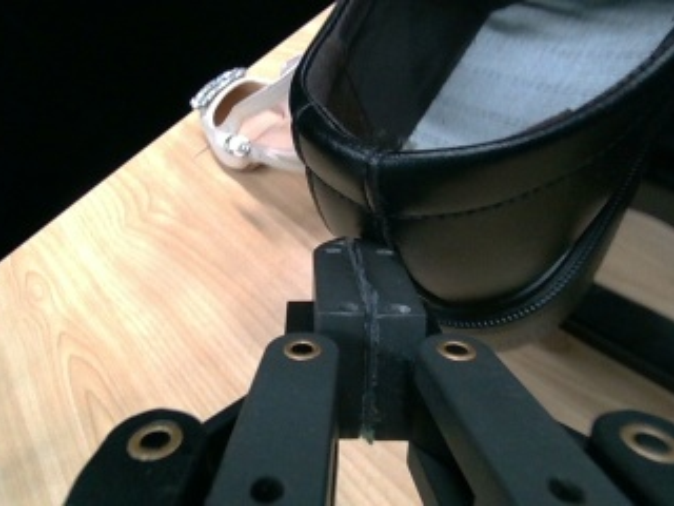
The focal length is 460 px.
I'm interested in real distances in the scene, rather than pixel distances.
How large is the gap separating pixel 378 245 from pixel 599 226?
5.3 centimetres

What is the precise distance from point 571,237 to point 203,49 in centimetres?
109.3

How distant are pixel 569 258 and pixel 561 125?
47mm

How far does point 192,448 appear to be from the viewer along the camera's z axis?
0.176ft

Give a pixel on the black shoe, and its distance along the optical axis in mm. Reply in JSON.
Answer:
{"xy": [502, 199], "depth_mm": 89}

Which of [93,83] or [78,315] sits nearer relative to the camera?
[78,315]

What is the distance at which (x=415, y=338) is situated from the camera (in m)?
0.08

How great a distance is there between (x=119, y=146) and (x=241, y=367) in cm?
89.3

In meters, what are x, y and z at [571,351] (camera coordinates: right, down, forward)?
(0.120, 0.050, 0.240)

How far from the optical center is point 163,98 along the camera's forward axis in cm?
102.1

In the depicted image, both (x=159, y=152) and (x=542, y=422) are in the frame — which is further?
(x=159, y=152)

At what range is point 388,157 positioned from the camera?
0.09m

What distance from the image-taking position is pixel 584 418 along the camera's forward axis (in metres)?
0.22

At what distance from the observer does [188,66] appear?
102.4 cm

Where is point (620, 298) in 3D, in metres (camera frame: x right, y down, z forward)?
(0.143, 0.023, 0.237)

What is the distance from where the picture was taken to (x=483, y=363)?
0.232 feet

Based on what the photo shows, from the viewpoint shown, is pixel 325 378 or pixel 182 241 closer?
pixel 325 378

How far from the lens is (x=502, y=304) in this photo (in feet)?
0.41
